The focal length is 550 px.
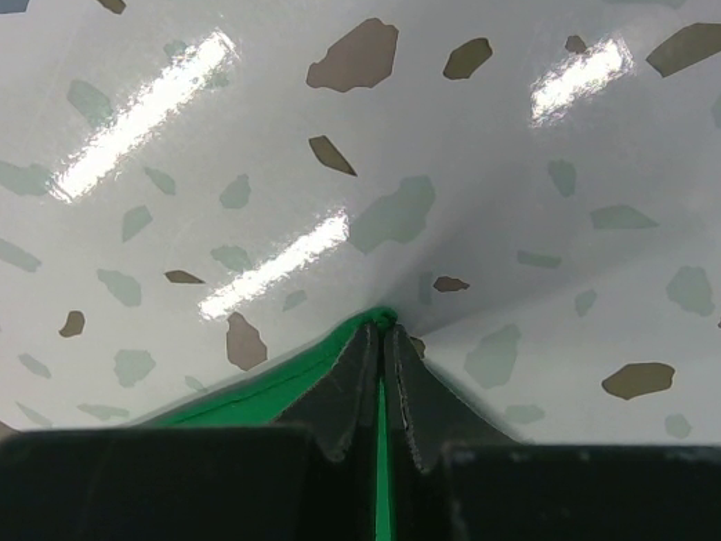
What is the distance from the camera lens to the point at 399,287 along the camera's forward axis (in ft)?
0.466

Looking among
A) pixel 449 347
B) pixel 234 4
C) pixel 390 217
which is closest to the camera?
pixel 234 4

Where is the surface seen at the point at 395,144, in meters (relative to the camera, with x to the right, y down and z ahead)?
(0.008, -0.028, 0.120)

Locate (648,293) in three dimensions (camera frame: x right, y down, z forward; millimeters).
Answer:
(72, 6, 132)

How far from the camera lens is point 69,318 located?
0.166 meters

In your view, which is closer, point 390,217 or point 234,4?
point 234,4

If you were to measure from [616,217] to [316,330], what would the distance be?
0.275 ft

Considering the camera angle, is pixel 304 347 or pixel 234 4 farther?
pixel 304 347

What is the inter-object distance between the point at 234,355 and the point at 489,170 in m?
0.094

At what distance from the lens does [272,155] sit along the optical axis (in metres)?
0.126

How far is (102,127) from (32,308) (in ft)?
0.231

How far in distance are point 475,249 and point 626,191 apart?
0.119ft

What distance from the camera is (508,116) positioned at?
0.369 ft

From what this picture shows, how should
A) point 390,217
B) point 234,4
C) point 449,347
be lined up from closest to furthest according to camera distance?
point 234,4
point 390,217
point 449,347

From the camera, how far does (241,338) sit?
16.1 centimetres

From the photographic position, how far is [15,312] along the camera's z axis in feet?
0.552

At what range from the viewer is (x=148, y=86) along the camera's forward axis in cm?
12.1

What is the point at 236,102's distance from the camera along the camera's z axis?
120 mm

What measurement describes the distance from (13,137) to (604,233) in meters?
0.143

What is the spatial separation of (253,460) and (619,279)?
0.397 ft

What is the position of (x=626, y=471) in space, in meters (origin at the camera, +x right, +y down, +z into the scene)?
(0.016, 0.012, 0.031)

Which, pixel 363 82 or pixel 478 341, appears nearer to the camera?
pixel 363 82

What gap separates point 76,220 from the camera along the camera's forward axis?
0.145 m
